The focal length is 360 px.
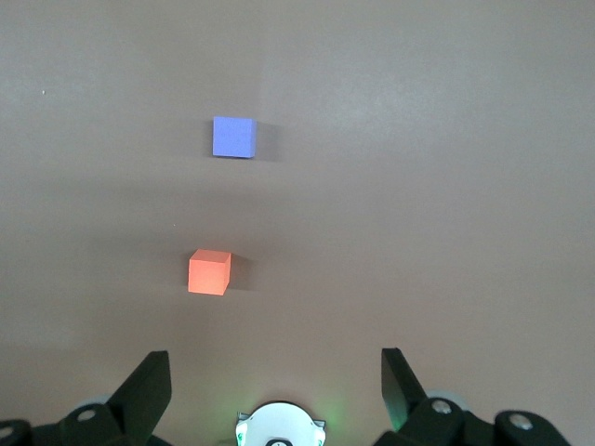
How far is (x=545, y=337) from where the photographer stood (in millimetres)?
698

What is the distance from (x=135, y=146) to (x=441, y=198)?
1.801 ft

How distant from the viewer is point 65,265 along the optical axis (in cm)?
68.7

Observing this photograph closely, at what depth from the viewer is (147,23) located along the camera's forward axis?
582 mm

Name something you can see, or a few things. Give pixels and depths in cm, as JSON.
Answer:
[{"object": "purple block", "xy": [233, 137], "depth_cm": 56.6}, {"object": "orange block", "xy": [209, 272], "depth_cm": 61.9}]

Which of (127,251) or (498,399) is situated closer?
(127,251)

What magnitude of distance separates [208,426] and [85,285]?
0.391 metres

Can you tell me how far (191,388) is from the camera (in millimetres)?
745

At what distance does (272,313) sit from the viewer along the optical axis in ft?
2.298

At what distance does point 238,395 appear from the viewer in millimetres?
747

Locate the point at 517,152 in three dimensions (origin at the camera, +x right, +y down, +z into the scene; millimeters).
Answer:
(376, -124, 617)

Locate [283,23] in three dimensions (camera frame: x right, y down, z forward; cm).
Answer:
(-2.7, -32.4, 57.7)

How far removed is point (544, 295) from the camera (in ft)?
2.222

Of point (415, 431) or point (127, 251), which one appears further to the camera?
point (127, 251)

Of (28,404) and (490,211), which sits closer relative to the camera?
(490,211)

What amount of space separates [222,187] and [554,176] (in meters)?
0.585

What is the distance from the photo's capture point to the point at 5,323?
0.719 meters

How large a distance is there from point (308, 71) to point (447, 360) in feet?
1.997
